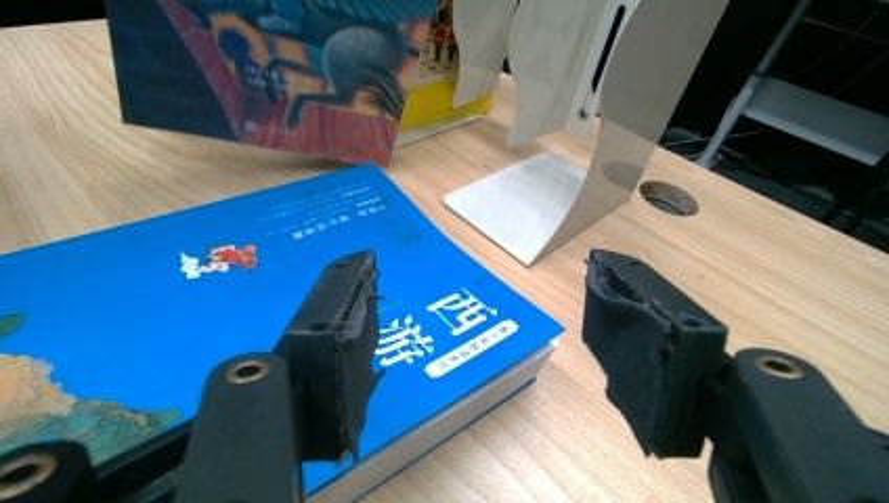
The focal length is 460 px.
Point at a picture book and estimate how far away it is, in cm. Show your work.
Location: (282, 74)
Endpoints: (118, 82), (409, 82)
Size in the image = 409 − 118 = 291 px
Physical size ≈ 16.8 cm
Distance = focal length × physical size / size in the image = 460 × 16.8 / 291 = 26.6 cm
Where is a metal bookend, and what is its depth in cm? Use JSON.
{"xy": [541, 200], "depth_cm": 34.6}
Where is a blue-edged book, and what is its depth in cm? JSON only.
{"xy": [158, 296], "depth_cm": 19.6}
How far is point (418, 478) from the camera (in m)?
0.187
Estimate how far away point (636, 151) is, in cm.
31.0
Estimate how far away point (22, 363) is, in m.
0.165
